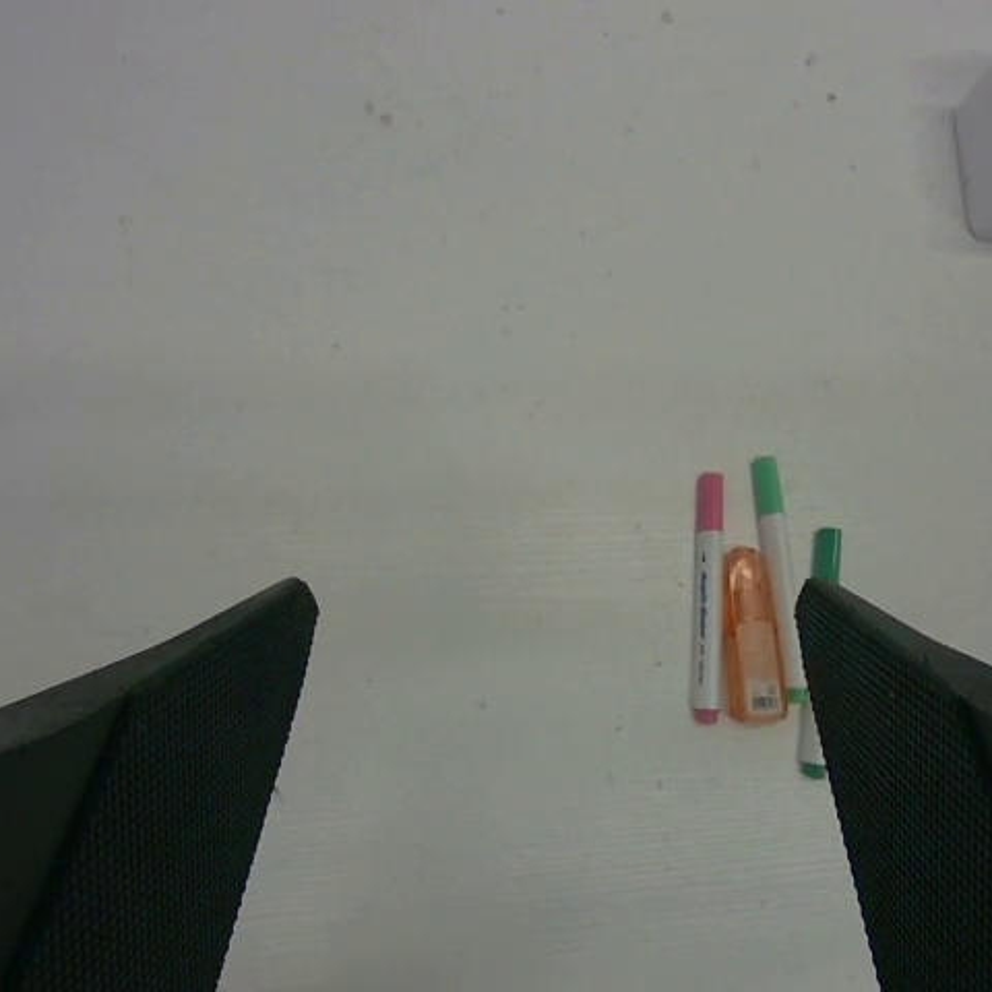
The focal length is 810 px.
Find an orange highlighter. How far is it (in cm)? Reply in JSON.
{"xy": [755, 683], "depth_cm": 38.1}
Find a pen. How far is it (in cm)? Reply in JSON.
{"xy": [709, 515], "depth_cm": 40.2}
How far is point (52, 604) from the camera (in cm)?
35.6
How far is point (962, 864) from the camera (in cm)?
8.8
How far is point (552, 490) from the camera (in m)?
0.40
